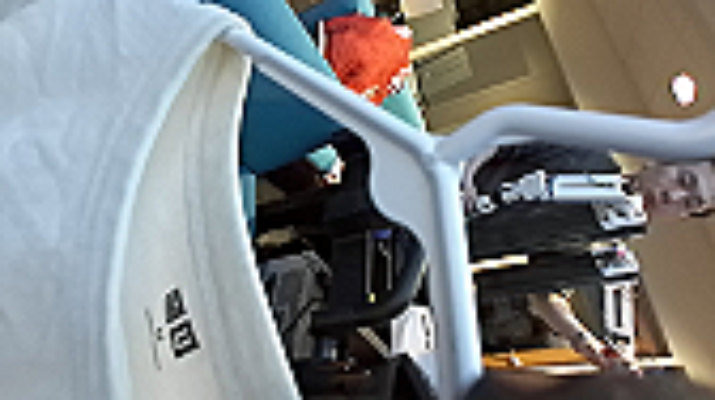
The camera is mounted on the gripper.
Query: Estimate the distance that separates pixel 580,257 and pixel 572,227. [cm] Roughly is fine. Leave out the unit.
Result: 14
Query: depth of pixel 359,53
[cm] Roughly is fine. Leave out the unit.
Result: 158
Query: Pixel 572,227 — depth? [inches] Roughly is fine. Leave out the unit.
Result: 38
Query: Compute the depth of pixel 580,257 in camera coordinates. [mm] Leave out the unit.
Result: 1037
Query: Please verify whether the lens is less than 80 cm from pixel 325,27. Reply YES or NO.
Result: NO
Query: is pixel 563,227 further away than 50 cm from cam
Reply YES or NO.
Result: YES
